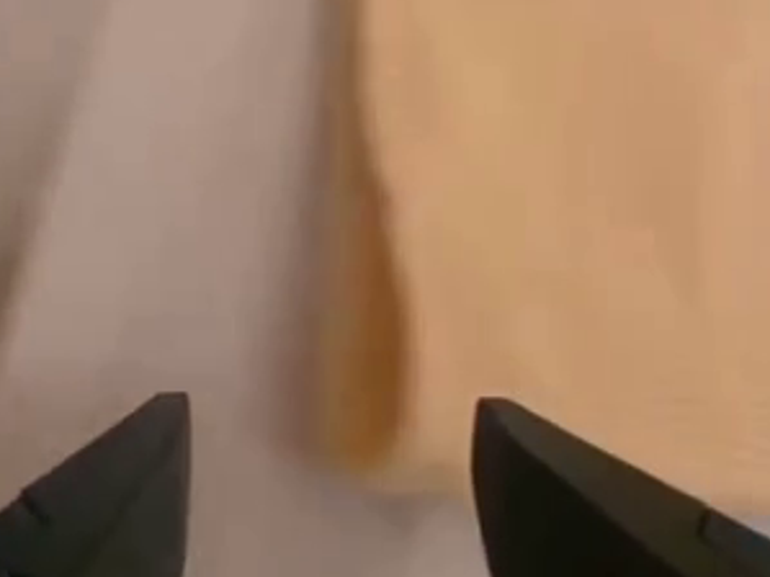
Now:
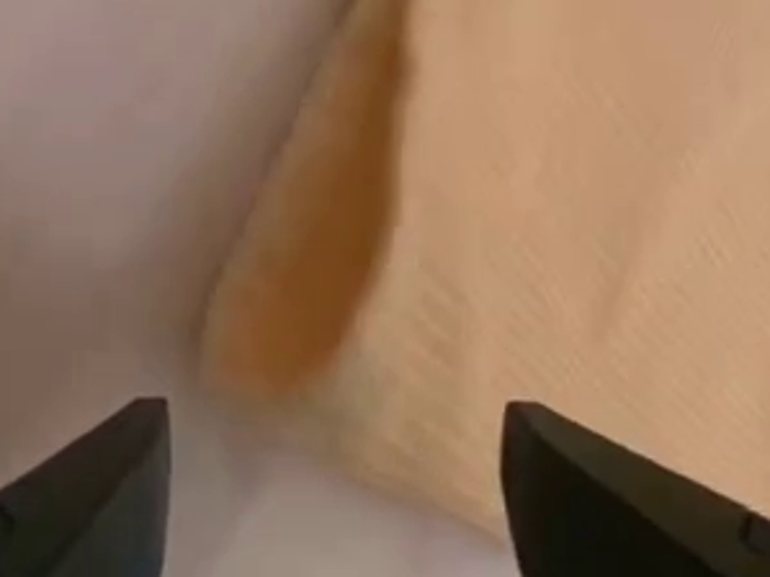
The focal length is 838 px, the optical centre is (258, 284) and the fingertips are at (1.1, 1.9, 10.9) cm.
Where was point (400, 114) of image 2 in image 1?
[390, 229]
